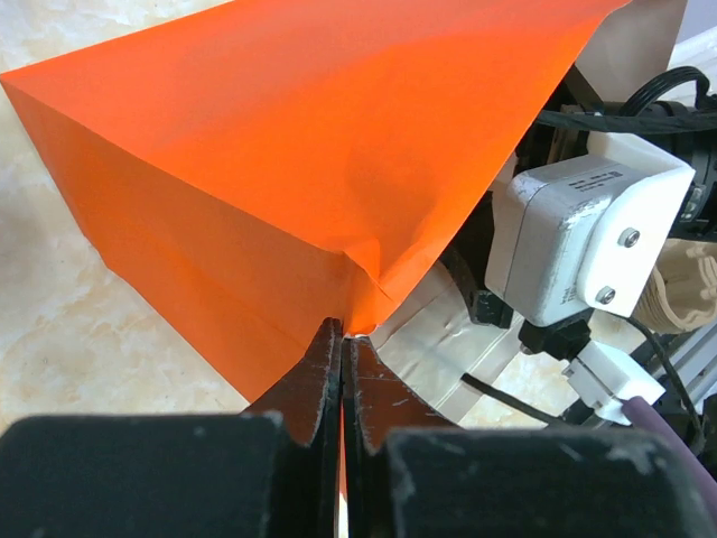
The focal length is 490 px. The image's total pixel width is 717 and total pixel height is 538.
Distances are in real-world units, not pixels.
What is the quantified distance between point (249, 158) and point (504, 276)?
95 millimetres

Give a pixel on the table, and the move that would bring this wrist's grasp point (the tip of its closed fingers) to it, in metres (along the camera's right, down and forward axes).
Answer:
(6,371), offset (-0.211, 0.043, 0.137)

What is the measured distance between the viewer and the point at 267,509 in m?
0.03

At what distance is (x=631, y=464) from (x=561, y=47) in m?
0.17

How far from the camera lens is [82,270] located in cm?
31.9

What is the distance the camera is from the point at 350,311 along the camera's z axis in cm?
13.6

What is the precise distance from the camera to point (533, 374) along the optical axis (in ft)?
1.59

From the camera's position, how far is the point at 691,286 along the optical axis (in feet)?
1.79

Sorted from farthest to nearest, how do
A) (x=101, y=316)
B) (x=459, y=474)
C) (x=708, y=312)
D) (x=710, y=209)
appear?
(x=708, y=312) → (x=101, y=316) → (x=710, y=209) → (x=459, y=474)

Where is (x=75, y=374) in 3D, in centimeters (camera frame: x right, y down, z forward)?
(-18.2, 6.8, 30.3)

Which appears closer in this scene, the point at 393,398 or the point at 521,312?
the point at 393,398

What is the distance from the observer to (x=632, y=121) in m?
0.18

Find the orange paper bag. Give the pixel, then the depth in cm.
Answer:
(286, 147), 17.0 cm

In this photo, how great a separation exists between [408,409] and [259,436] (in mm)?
53

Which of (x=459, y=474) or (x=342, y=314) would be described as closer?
(x=459, y=474)

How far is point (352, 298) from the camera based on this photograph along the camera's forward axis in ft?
0.44

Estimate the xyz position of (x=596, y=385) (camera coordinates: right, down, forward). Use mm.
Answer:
(70, 34, 144)

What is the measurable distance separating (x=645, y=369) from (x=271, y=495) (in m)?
0.64

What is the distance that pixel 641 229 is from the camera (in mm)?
134
